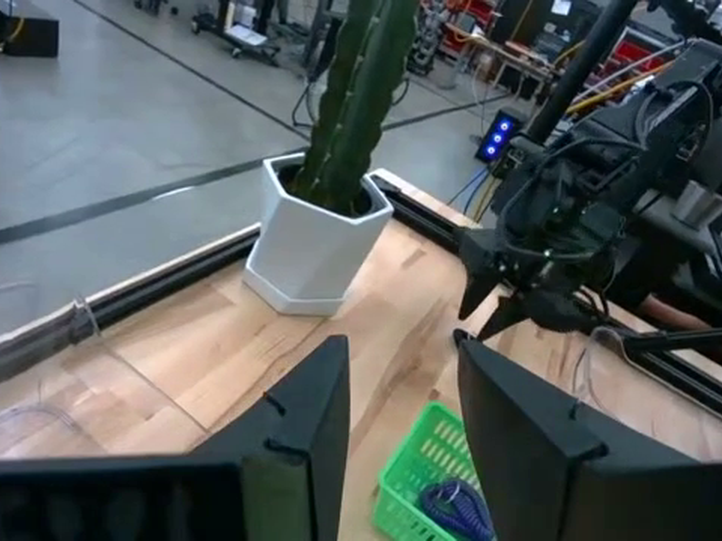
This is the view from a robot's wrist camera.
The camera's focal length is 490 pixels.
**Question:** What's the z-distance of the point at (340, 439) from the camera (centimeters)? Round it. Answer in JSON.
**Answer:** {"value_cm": 9}

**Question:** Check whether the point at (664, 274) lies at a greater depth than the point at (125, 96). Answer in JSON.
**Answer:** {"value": false}

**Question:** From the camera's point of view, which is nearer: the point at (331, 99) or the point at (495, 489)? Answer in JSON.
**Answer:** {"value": "point at (495, 489)"}

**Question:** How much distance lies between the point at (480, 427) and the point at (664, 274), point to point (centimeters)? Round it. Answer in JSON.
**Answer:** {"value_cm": 112}

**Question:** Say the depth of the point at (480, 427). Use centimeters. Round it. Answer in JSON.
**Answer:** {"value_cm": 9}

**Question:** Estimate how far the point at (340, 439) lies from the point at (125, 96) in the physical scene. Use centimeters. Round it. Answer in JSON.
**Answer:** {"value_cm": 289}

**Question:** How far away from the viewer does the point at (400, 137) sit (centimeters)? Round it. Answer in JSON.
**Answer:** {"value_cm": 304}

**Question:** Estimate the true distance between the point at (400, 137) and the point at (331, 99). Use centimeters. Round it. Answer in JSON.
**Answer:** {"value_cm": 267}

